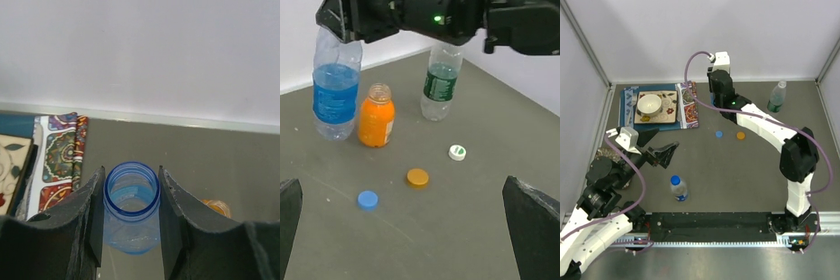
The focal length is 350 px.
(1) Between the surface at (520, 110) and the surface at (331, 165), what's closest to the camera?
Solution: Closer: the surface at (331, 165)
(2) What's the distance from my viewpoint to the short orange bottle seen at (377, 118)?
Solution: Around 24.7 inches.
(3) Distance of the surface at (383, 0) from the lens?
Solution: About 12.7 inches.
